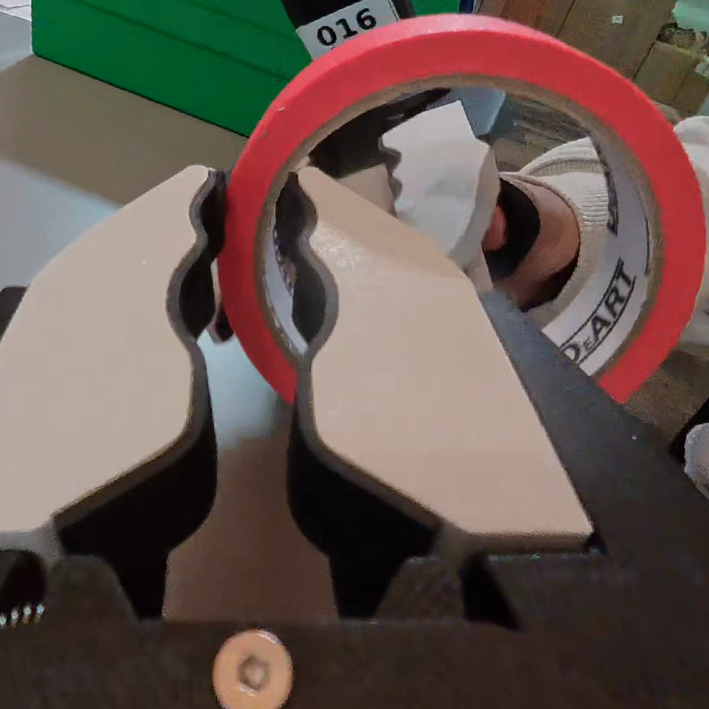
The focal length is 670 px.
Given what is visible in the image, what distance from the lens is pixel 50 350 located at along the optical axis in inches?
3.18

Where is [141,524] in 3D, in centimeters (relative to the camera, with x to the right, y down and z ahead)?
(-2.3, 1.7, 7.2)

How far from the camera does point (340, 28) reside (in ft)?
0.802

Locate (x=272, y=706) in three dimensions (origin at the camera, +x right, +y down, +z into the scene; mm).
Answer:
(-7, 25, 56)

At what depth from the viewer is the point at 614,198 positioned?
0.149 metres

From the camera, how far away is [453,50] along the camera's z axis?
11.2cm

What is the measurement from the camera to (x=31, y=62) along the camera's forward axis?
411mm

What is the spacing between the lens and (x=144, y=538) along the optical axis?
0.073m

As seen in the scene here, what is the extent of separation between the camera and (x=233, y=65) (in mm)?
395

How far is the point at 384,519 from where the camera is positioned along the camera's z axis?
0.073m

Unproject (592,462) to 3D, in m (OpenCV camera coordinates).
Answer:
(0.024, 0.010, 0.077)

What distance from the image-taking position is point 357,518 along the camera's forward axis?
0.075m
